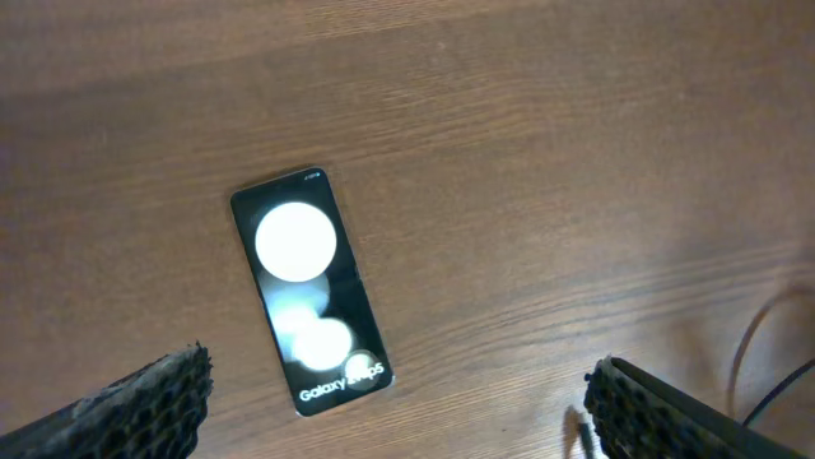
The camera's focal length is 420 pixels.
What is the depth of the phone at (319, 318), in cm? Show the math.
Real size ≈ 16.4 cm
Opposite edges: (274, 180), (347, 400)
Size in the image = √((347 − 274)² + (400 − 180)²) = 232 px
Depth = focal length × real size / size in the image = 420 × 16.4 / 232 = 29.7 cm
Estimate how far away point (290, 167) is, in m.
0.307
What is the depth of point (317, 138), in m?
0.312
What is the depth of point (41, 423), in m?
0.061
